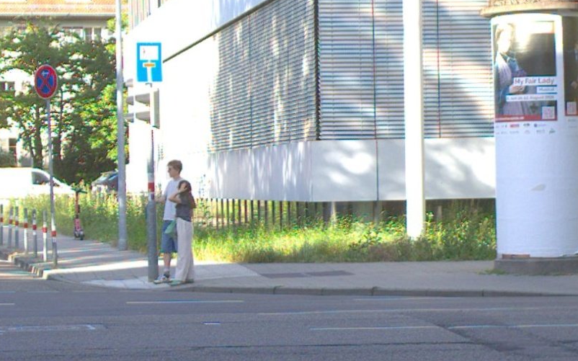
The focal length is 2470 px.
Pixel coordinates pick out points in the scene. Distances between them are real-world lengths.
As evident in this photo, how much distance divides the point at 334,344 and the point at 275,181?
33.2m

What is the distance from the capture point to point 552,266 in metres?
36.2

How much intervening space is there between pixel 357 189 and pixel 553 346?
83.6 feet

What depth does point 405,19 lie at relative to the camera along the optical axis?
155 ft

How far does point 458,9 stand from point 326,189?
4265 mm

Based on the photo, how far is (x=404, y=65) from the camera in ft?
155

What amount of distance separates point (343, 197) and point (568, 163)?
11167 millimetres

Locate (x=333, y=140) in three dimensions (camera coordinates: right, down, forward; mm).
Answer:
(843, -750, 46834)

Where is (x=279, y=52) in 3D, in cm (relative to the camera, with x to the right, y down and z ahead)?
(-22, -288, 5588)

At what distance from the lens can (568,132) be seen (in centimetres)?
3620

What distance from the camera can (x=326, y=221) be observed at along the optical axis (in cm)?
4936

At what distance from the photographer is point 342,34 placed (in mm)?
47032

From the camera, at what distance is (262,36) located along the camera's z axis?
5901 centimetres

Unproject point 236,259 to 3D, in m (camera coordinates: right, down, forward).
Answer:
(-0.89, 1.32, 41.65)

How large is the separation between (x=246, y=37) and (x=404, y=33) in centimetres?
1532

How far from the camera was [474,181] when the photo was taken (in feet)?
155

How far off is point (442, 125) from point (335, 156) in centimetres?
405

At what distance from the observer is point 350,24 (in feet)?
155
